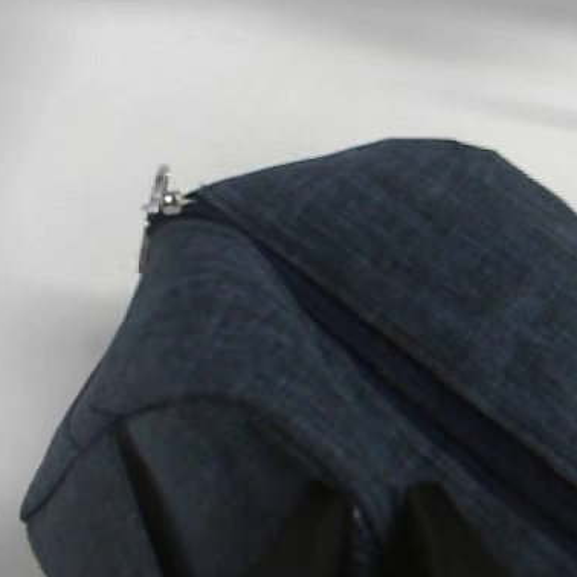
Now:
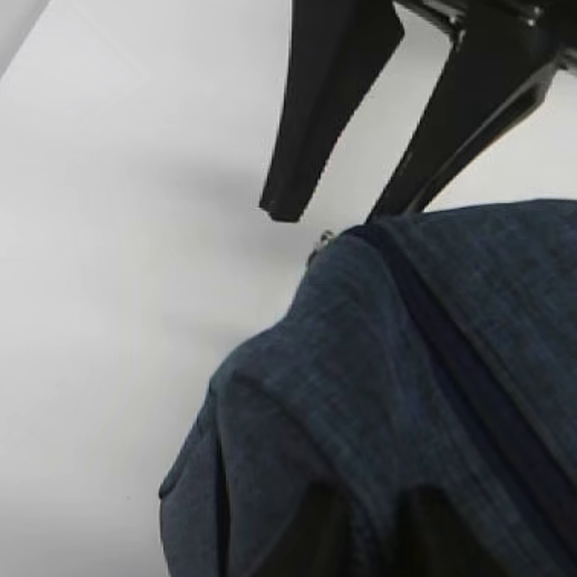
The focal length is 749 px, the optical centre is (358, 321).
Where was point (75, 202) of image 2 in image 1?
out of view
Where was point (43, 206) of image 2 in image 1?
out of view
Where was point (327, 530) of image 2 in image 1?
on the gripper
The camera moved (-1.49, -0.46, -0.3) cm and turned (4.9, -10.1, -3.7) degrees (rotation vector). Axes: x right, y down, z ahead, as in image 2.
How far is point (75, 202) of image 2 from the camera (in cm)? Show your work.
In image 1: out of view, so can't triangulate
Depth by eye: about 38.5 cm
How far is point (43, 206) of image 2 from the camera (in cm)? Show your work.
In image 1: out of view, so can't triangulate
Depth by eye: about 38.8 cm
